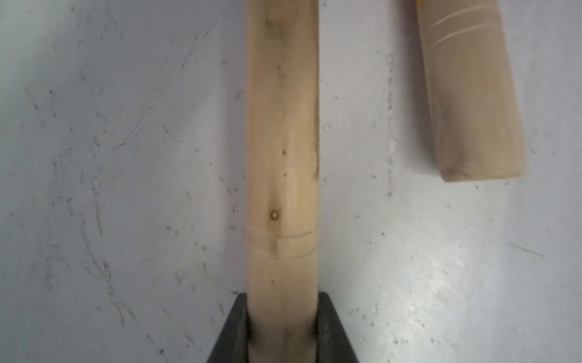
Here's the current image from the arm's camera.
Seen from the camera, the marble table at 89,140 lies at a depth of 0.107m.
In the real scene, the point at 437,250 and the marble table at 89,140 are separated by 0.151m, point to point.
The camera's distance to the point at 437,250 comes out to 0.099m.
Measured point to point, the point at 42,279 and the point at 471,190 are 0.182m apart.
The point at 368,203 is at a depth of 0.100m.
